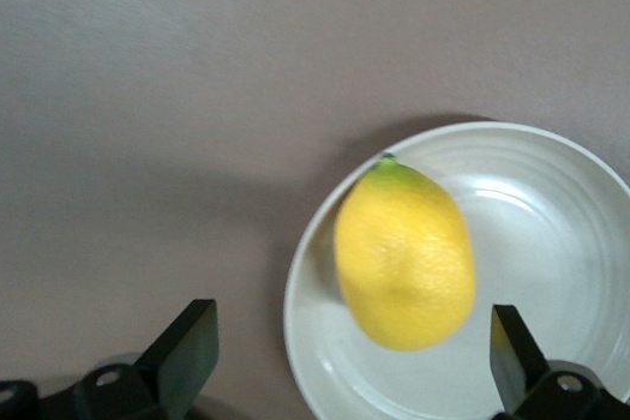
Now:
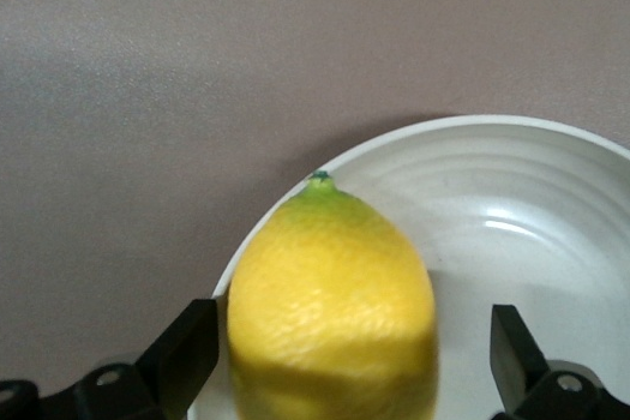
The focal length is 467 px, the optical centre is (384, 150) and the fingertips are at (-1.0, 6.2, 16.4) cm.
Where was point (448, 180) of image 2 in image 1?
[469, 162]
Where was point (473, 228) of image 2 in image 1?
[482, 196]
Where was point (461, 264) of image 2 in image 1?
[472, 220]
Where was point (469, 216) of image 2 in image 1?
[481, 188]
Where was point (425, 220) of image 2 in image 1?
[451, 187]
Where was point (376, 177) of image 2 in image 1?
[420, 156]
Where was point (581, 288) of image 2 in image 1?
[551, 244]
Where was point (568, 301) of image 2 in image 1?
[541, 253]
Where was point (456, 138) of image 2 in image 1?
[481, 135]
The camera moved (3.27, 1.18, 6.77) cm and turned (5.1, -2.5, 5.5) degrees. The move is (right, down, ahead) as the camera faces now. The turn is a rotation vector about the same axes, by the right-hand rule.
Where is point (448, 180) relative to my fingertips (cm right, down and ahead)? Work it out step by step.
In image 1: (469, 162)
Lens distortion: small
Without the rotation = (469, 162) rotated by (-5.1, 2.5, -5.5) degrees = (494, 195)
Disparity in x = 494 - 448 = 46 px
Pixels from centre = 494 - 384 = 110 px
Depth = (focal length * move right - pixels from centre * move ahead) / disparity = (467 * 3.27 - 110 * 6.77) / 46 = (1527.09 - 744.7) / 46 = 782.39 / 46 = 17.0 cm
Right of the camera = (x - centre x) * depth / focal length = (448 - 384) * 17.0 / 467 = 2.3 cm
Down from the camera = (y - centre y) * depth / focal length = (180 - 150) * 17.0 / 467 = 1.1 cm
From the fingertips = (right, down, depth) - fingertips = (2.3, 1.1, 17.0) - (-1.0, 6.2, 16.4) = (3.3, -5.1, 0.6) cm
If I closed now, would that point be between the fingertips? no
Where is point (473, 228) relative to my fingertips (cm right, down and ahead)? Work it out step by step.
In image 1: (482, 196)
Lens distortion: small
Without the rotation = (482, 196) rotated by (-5.1, 2.5, -5.5) degrees = (511, 228)
Disparity in x = 511 - 473 = 38 px
Pixels from centre = 511 - 384 = 127 px
Depth = (focal length * move right - pixels from centre * move ahead) / disparity = (467 * 3.27 - 127 * 6.77) / 38 = (1527.09 - 859.79) / 38 = 667.3 / 38 = 17.6 cm
Right of the camera = (x - centre x) * depth / focal length = (473 - 384) * 17.6 / 467 = 3.4 cm
Down from the camera = (y - centre y) * depth / focal length = (228 - 150) * 17.6 / 467 = 2.9 cm
From the fingertips = (right, down, depth) - fingertips = (3.4, 2.9, 17.6) - (-1.0, 6.2, 16.4) = (4.4, -3.3, 1.2) cm
If I closed now, would that point be between the fingertips? no
